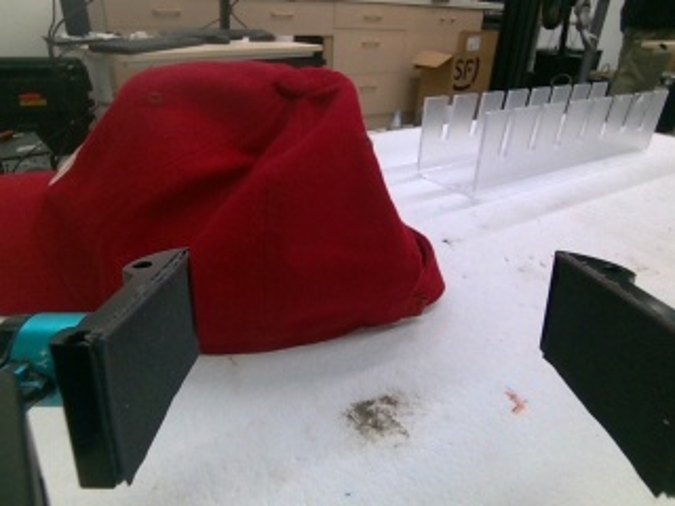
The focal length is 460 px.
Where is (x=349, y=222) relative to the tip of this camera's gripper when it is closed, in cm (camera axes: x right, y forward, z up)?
(-0.2, 7.7, 2.0)

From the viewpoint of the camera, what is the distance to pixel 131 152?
19.9cm

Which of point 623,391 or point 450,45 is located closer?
point 623,391

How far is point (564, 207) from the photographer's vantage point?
0.364 meters

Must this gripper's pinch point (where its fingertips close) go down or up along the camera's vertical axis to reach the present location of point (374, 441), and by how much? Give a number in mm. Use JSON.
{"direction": "down", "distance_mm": 59}

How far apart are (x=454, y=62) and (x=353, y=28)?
67.4 centimetres

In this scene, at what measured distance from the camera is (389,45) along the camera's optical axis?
290.1 cm

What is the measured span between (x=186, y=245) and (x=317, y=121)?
0.269 ft

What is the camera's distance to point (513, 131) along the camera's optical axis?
37.1cm

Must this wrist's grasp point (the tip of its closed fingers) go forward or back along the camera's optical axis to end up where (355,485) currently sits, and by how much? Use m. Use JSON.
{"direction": "forward", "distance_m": 0.031}

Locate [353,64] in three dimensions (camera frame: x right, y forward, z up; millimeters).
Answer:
(98, 2852, 1177)

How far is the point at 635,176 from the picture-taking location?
447 millimetres

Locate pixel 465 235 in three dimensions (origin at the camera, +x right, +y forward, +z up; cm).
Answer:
(8.6, 31.2, 1.2)

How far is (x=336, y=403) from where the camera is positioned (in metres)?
0.174

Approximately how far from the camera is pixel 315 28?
2633 mm

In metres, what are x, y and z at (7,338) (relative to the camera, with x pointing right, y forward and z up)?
(-0.055, 0.074, -0.014)

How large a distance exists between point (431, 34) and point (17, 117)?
2445 mm

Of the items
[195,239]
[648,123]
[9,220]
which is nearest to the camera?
[195,239]

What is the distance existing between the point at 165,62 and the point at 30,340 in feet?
4.887

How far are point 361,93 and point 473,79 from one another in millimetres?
722

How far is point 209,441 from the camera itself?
156mm

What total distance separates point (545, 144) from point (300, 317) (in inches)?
12.33

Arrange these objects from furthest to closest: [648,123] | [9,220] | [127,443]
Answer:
[648,123] > [9,220] > [127,443]

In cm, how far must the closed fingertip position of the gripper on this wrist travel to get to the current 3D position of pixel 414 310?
11.3

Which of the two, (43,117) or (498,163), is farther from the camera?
(43,117)

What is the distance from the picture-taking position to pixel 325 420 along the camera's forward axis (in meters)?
0.167

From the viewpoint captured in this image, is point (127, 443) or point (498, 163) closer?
point (127, 443)
